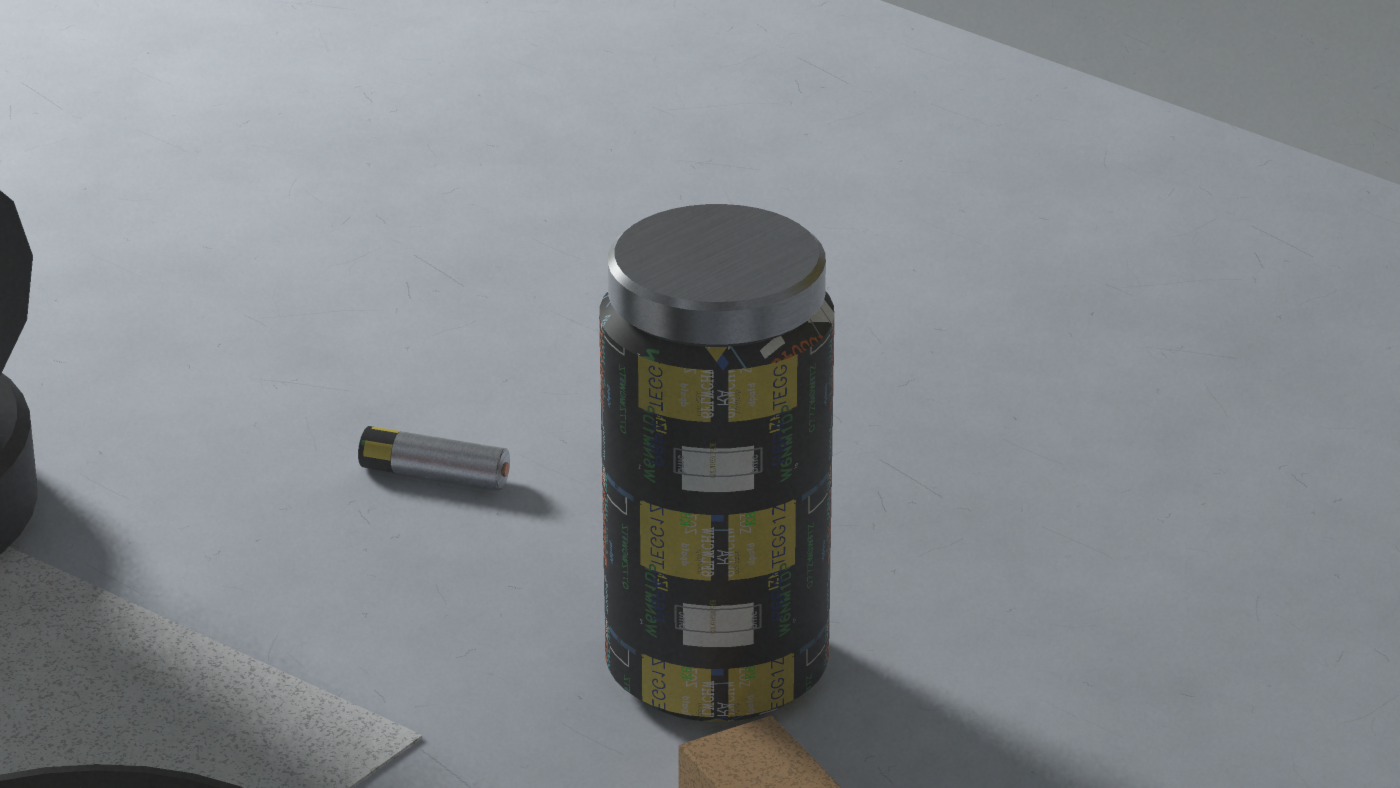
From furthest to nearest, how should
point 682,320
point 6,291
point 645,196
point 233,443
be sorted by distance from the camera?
point 645,196
point 233,443
point 6,291
point 682,320

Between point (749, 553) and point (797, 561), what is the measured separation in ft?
0.062

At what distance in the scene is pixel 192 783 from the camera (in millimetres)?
1108

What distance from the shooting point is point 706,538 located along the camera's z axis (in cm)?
118.5

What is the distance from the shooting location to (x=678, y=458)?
1173 millimetres

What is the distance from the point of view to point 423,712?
4.039 ft

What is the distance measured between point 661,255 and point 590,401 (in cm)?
22.5

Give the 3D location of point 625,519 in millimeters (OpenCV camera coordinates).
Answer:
(-22, 38, 1198)

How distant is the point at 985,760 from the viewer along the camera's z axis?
1.208m

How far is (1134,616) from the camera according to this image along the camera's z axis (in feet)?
4.185

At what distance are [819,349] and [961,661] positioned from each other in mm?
136

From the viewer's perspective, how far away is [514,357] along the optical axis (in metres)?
1.419

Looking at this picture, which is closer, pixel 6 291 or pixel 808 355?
pixel 808 355

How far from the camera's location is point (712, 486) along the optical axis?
46.29 inches

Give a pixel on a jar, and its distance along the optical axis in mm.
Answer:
[716,461], 1171 mm

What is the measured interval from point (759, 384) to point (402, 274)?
0.339 m

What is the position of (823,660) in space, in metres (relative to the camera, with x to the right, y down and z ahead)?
(0.038, 0.083, 1.236)

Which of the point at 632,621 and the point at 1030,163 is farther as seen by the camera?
the point at 1030,163
